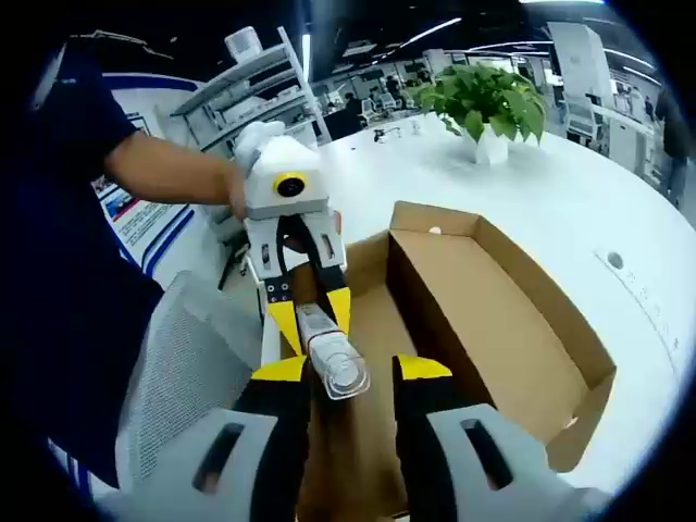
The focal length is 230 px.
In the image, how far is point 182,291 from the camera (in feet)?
0.94

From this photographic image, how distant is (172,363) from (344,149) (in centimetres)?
122.9

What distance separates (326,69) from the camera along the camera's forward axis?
13.696ft

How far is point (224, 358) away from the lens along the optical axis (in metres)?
0.30

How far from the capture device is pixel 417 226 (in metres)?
0.30

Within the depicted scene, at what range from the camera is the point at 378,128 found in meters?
1.40

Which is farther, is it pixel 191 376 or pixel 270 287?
pixel 191 376

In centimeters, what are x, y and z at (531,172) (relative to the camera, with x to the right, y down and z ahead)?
(48.7, -22.7, 43.5)

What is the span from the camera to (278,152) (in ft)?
0.55

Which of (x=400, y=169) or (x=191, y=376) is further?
(x=400, y=169)

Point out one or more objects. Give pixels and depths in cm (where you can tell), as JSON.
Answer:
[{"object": "potted plant", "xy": [486, 103], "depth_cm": 38.1}, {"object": "wide white tabletop", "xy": [567, 196]}]

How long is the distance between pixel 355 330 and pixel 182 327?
257 mm

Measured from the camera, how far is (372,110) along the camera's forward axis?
494.8 cm

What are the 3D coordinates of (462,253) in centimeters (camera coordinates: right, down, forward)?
(14.9, -0.4, 27.4)

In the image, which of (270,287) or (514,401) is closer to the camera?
(514,401)

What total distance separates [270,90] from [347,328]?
4214 millimetres

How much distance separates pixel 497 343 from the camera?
0.15m

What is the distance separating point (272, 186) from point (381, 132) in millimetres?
1249
